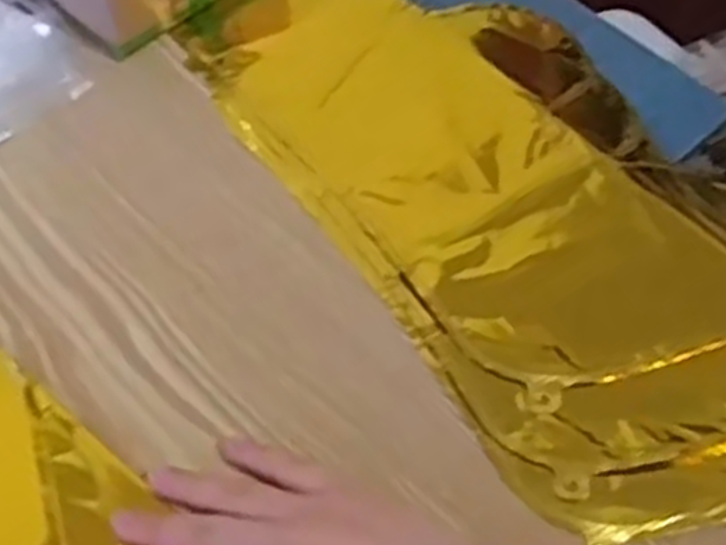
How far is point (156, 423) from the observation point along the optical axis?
48.0 cm

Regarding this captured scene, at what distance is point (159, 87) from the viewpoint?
23.46 inches

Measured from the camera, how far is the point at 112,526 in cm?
44.7

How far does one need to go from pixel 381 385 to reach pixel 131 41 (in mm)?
248

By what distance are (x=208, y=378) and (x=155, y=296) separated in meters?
0.05

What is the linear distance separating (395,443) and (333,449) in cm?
2.7

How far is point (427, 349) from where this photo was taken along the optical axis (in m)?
0.51

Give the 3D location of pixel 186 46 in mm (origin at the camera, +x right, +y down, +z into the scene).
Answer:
(-100, -127, 612)

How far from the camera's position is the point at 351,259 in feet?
1.75

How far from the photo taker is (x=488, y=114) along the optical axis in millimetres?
576

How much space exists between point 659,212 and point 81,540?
0.33 metres

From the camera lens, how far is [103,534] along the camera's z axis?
1.471 ft

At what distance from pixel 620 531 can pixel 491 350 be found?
10.1cm

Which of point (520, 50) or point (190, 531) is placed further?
point (520, 50)

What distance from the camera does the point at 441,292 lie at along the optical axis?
1.698 feet

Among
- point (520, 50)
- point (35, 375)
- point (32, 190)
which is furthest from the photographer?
point (520, 50)

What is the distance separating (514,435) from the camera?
476 millimetres

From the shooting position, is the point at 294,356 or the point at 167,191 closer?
the point at 294,356

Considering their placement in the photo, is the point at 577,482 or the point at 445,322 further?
the point at 445,322

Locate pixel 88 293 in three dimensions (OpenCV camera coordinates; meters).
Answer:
(-0.132, 0.010, 0.522)

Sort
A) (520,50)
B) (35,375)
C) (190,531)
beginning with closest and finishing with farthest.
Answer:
(190,531), (35,375), (520,50)

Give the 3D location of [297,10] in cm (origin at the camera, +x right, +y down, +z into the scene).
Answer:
(-3.8, -15.5, 64.0)

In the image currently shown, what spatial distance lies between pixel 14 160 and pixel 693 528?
14.88 inches
